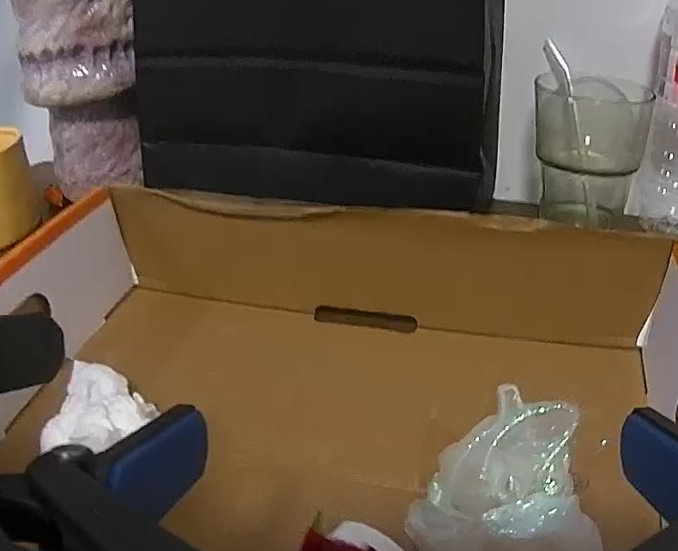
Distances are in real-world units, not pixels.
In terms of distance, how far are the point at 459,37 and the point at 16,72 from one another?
535 millimetres

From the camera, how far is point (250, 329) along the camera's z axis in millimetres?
363

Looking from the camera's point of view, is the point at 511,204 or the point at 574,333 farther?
the point at 511,204

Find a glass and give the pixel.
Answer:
(591, 149)

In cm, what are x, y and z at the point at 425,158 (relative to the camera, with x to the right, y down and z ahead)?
(5.4, -7.4, 39.6)

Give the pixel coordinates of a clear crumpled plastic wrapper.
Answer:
(510, 493)

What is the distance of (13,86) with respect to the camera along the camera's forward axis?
2.129 feet

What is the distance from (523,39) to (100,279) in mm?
344

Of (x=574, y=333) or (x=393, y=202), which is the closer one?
(x=574, y=333)

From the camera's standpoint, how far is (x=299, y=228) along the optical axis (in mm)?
347

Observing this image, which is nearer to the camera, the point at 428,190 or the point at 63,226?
the point at 63,226

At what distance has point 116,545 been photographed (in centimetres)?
6.7

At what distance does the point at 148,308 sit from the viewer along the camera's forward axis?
38.6cm

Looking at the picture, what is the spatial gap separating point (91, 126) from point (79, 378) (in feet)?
0.935

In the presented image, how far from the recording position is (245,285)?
377 millimetres

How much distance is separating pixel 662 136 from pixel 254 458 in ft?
1.112

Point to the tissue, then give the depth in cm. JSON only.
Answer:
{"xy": [93, 407], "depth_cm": 26.4}

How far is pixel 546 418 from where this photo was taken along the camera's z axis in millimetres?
195

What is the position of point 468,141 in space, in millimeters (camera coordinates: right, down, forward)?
(78, -82, 378)

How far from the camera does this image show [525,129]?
1.563 ft
